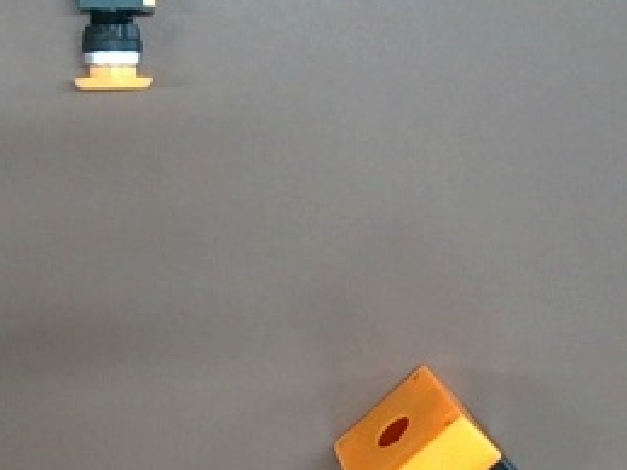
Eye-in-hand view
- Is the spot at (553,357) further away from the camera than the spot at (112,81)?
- yes
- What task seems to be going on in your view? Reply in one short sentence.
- No task is clearly under way, as only a couple of partly visible objects are on a plain surface.
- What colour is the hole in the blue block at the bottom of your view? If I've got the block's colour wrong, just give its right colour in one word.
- Orange
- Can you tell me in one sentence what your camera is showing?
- A plain grey-brown surface with a dark part with a white ring and a flared yellow-orange end at the top left, and an orange block-like object with a dark oval hole at the bottom, both cut off by the frame.
